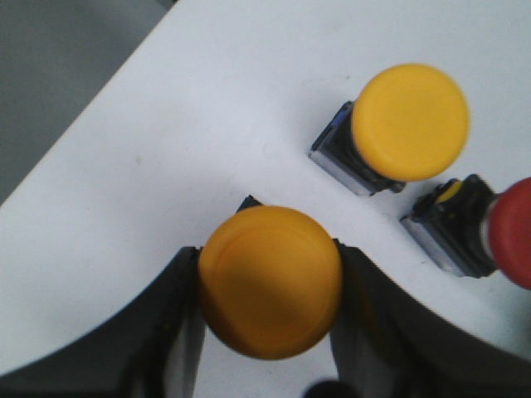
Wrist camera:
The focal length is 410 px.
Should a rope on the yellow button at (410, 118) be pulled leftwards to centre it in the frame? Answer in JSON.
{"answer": "yes"}
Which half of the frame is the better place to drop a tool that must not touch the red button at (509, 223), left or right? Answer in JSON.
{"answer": "left"}
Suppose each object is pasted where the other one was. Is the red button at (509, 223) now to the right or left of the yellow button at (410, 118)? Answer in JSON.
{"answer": "left"}
